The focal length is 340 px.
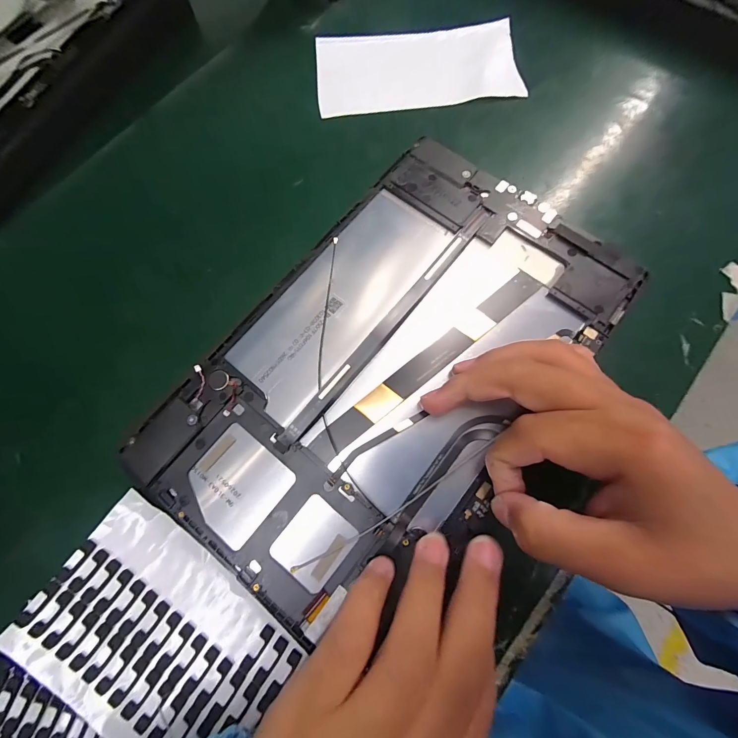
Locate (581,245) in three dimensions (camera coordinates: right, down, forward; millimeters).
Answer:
(113, -66, 183)

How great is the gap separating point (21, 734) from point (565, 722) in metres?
0.256

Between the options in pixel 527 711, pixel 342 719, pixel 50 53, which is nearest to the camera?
pixel 342 719

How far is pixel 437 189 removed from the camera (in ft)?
0.639

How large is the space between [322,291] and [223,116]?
177mm

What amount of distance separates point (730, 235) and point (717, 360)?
107.3cm

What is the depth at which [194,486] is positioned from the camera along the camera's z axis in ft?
0.527

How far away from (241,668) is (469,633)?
0.374ft

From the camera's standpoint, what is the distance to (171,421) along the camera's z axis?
166mm

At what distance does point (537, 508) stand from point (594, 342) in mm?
93

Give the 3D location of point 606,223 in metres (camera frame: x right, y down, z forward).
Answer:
(0.161, -0.098, 0.233)

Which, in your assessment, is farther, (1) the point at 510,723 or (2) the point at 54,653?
(1) the point at 510,723

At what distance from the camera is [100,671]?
6.13 inches

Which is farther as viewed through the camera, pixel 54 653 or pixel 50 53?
pixel 50 53

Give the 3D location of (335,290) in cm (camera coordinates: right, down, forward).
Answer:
(-1.8, -4.2, 18.4)

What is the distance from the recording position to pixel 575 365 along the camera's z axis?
14.1 cm

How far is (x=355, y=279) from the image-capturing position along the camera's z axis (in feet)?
0.613

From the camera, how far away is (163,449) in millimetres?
162

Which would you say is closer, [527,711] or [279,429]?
[279,429]

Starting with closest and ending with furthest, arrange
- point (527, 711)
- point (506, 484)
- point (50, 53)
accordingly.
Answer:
point (506, 484), point (527, 711), point (50, 53)

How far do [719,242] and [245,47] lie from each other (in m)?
0.352

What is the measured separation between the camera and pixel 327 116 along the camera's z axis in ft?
0.808

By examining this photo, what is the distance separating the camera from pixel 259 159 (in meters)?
0.253
